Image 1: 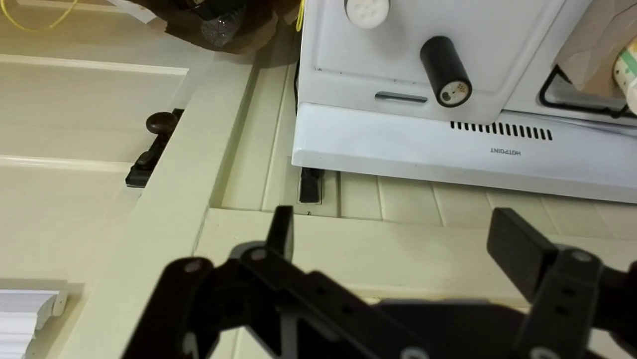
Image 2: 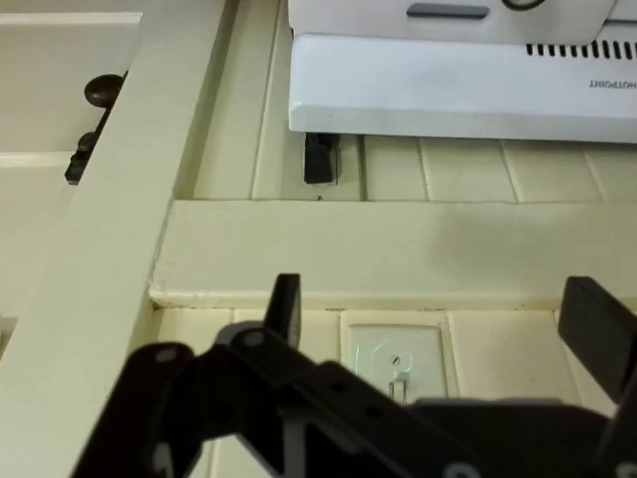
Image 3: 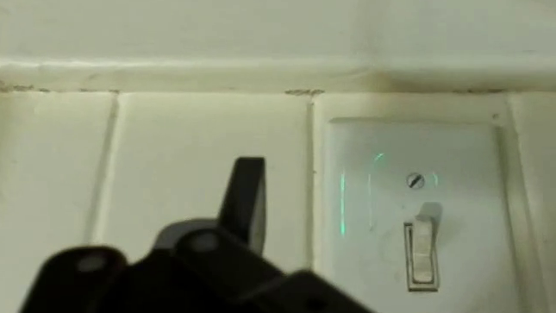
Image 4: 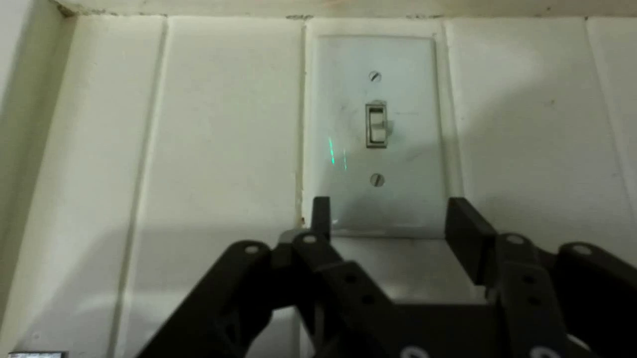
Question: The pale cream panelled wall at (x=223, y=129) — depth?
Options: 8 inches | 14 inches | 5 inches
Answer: 8 inches

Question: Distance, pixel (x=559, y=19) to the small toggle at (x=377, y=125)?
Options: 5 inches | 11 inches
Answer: 5 inches

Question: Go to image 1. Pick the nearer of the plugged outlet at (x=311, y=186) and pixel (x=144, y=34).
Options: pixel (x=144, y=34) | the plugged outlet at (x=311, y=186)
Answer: the plugged outlet at (x=311, y=186)

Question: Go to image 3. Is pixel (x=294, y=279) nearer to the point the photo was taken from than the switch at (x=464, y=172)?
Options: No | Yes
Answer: Yes

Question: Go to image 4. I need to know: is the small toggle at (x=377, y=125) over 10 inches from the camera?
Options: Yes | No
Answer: No

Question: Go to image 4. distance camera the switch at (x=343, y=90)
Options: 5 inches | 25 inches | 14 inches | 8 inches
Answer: 8 inches

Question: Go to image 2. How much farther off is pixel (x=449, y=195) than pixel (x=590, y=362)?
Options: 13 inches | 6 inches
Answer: 13 inches

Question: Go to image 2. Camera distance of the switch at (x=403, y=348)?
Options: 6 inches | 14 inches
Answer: 14 inches

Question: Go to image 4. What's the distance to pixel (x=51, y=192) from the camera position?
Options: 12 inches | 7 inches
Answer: 7 inches

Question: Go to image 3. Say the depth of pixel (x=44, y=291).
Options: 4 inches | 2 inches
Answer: 4 inches

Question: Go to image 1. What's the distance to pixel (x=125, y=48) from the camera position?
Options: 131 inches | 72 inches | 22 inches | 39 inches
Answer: 39 inches

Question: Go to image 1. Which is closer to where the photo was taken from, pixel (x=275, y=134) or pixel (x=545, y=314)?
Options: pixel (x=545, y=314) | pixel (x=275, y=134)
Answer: pixel (x=545, y=314)

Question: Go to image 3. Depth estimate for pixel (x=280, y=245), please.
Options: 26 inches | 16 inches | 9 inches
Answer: 9 inches

